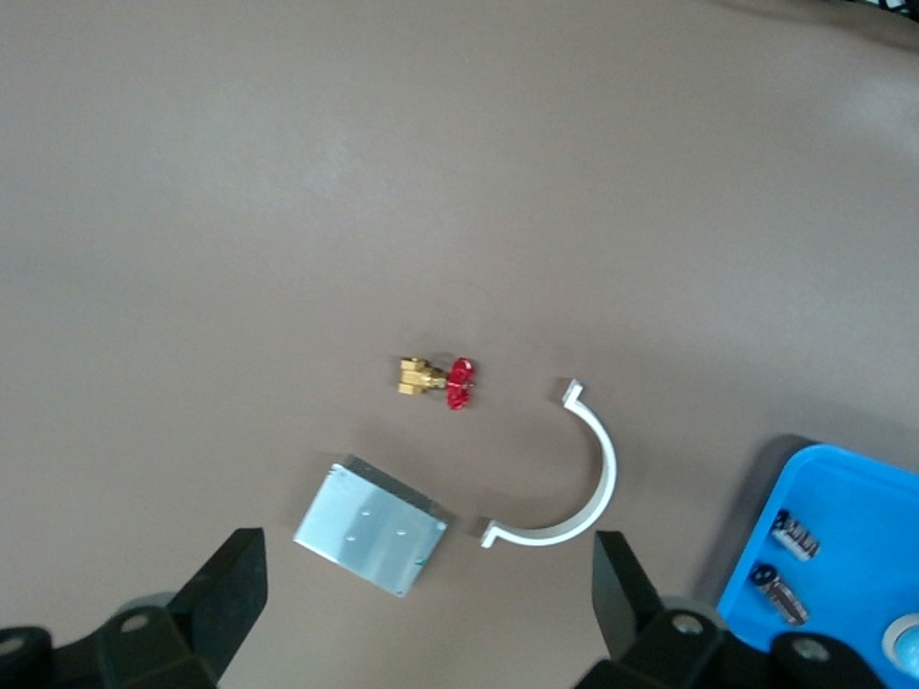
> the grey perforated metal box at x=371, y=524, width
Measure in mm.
Best guess: 131mm.
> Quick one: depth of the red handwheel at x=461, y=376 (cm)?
The depth is 53.5cm.
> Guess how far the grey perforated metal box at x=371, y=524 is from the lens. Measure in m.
It's roughly 0.568m from the lens.
